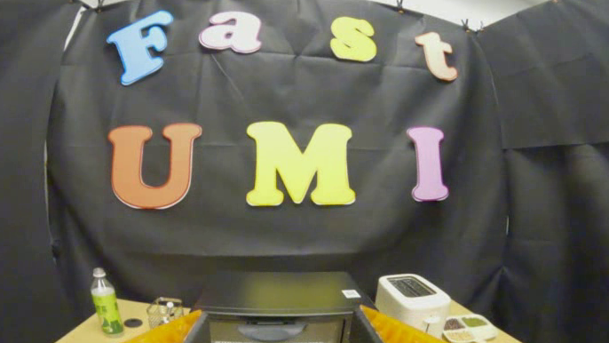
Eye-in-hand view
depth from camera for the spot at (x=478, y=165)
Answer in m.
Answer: 1.030 meters.
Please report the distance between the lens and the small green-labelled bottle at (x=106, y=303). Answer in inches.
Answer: 18.6 inches.
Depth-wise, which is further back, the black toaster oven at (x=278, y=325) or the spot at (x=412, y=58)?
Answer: The spot at (x=412, y=58).
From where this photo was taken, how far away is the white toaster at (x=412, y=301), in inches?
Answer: 20.3 inches.
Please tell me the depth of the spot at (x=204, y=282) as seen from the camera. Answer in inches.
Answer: 30.6 inches.
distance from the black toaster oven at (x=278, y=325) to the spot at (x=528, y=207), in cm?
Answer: 108.1 centimeters.
